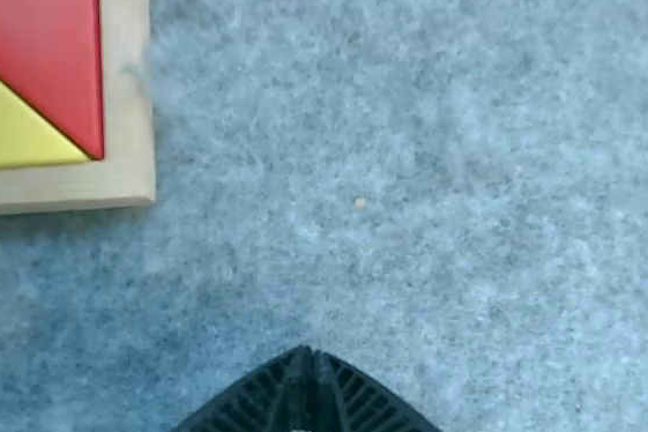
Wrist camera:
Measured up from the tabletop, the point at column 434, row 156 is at 0 cm.
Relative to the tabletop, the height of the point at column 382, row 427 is 4 cm.
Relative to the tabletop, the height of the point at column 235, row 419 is 3 cm.
